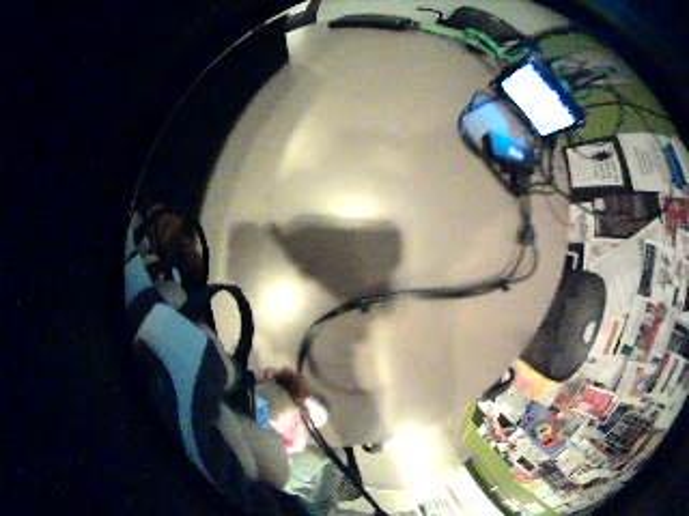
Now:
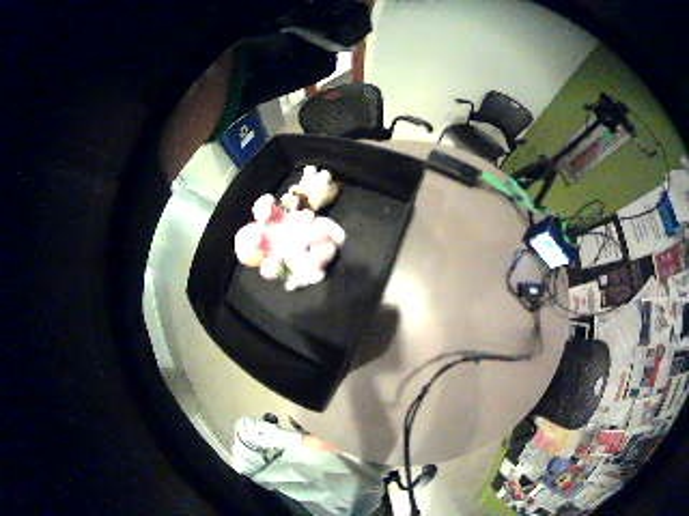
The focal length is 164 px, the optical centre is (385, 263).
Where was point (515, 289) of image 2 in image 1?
[480, 144]
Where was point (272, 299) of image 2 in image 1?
out of view
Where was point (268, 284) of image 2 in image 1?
out of view
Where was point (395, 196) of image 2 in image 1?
out of view
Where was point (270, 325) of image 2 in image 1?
out of view
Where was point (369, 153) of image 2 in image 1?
out of view
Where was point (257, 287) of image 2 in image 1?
out of view
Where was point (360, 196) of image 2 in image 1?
out of view
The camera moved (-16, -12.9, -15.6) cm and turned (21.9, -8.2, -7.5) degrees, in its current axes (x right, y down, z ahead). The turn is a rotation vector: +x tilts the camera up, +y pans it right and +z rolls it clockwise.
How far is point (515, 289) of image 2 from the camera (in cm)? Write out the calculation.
Same point in image 1: (480, 144)
Lens distortion: too large to triangulate
Estimated depth ≈ 32.3 cm
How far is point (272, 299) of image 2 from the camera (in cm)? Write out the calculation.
Same point in image 1: out of view, so can't triangulate
Estimated depth ≈ 28.1 cm
